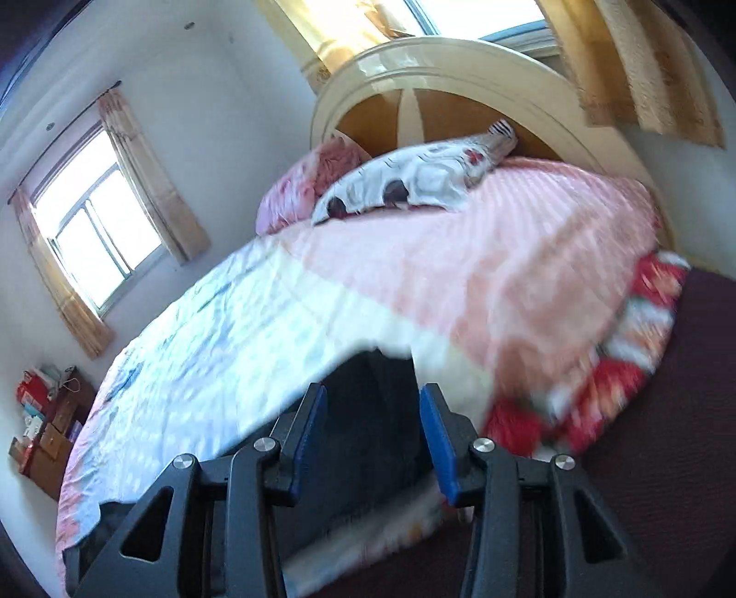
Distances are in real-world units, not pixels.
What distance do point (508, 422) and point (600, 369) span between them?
92 mm

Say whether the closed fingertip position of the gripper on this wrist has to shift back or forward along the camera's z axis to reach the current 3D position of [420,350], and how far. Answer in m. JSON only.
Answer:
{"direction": "forward", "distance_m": 0.083}

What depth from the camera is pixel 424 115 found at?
0.752 meters

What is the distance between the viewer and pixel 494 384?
16.9 cm

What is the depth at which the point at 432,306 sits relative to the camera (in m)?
0.255

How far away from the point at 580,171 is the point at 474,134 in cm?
41.8

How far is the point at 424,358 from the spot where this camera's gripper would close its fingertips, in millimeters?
81

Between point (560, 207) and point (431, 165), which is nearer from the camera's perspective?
point (560, 207)

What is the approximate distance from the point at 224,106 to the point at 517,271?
2.653 m

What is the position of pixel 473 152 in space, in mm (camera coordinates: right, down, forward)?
(228, -363, 520)

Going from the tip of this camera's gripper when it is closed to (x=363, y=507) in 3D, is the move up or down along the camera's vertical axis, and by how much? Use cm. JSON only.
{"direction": "down", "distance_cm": 8.6}

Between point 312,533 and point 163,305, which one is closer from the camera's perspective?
point 312,533

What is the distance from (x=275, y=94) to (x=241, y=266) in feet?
4.538

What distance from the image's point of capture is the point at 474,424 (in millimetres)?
165

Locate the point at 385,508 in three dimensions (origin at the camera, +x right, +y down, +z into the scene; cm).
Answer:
(1.0, 12.6, 15.5)

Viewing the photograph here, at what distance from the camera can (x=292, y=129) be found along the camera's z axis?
5.284 feet

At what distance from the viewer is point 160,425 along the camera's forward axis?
0.412 meters

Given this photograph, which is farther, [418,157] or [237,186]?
[237,186]

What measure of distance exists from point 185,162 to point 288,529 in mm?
2552

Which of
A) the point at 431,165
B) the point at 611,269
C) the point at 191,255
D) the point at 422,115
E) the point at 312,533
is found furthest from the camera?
the point at 191,255

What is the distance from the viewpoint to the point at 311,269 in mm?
623

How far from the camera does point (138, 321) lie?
1862 millimetres

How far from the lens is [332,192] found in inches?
32.12

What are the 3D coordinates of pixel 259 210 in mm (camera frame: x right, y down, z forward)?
(-582, -557, 1342)

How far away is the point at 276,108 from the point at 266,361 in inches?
79.06

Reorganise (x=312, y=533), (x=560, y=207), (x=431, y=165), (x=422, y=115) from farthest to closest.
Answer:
1. (x=422, y=115)
2. (x=431, y=165)
3. (x=560, y=207)
4. (x=312, y=533)

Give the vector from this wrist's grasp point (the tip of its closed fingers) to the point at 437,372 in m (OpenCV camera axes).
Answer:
(0.045, 0.002, 0.057)
